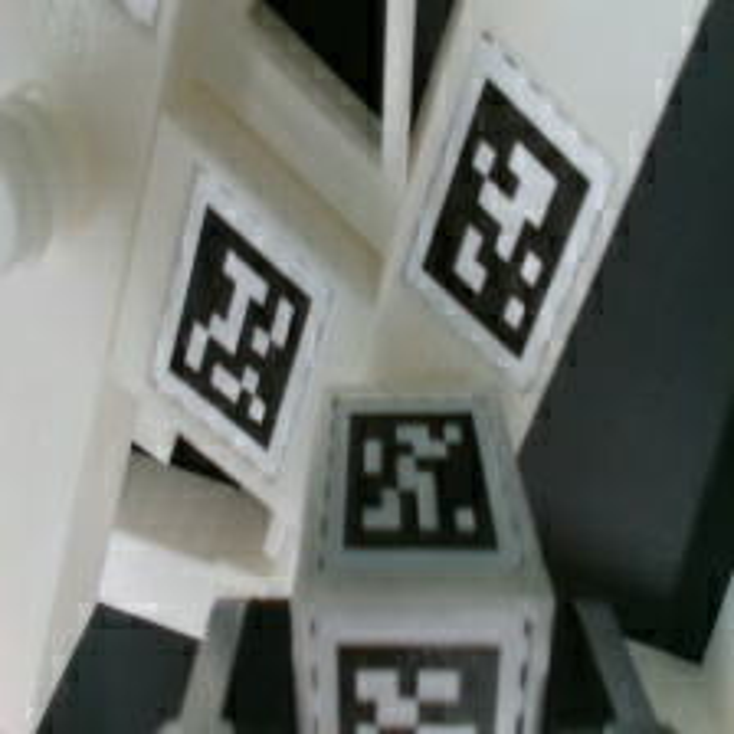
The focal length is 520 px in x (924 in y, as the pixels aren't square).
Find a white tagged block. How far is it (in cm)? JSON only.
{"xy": [519, 194], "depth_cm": 8.6}
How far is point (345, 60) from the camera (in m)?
0.18
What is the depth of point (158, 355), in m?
0.10
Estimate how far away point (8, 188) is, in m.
0.08
